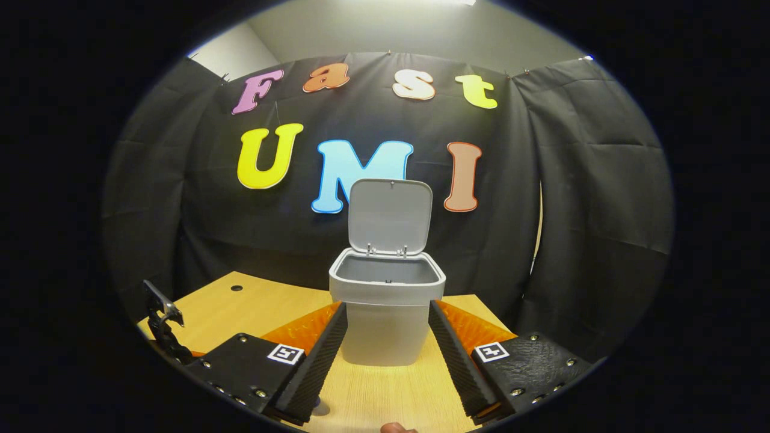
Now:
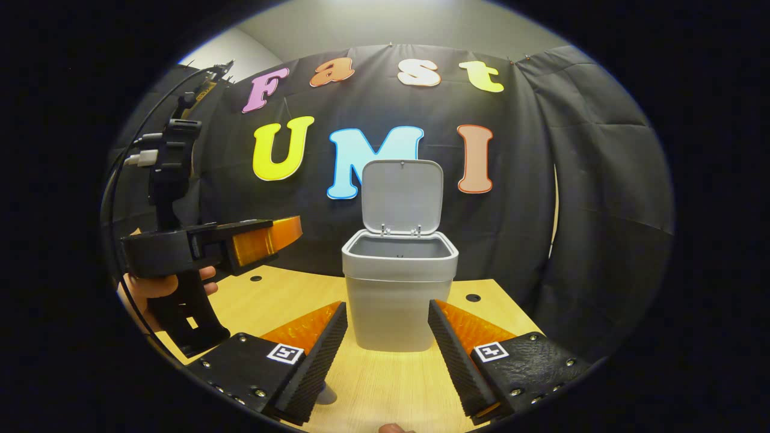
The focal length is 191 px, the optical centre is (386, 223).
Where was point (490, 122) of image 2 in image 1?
[481, 140]
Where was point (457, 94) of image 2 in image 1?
[450, 109]
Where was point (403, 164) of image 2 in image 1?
[393, 184]
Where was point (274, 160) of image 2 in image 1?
[259, 167]
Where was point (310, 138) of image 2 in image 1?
[297, 146]
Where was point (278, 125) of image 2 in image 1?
[266, 130]
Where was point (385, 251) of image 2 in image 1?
[371, 271]
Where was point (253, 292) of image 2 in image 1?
[234, 302]
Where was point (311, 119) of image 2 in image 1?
[301, 127]
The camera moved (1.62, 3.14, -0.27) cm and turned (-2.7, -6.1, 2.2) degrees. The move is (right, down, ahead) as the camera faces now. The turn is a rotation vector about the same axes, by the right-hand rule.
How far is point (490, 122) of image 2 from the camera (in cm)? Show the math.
In image 1: (481, 140)
Lens distortion: too large to triangulate
Depth by eye: about 57.8 cm
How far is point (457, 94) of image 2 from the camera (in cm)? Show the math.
In image 1: (450, 109)
Lens distortion: too large to triangulate
Depth by eye: about 56.7 cm
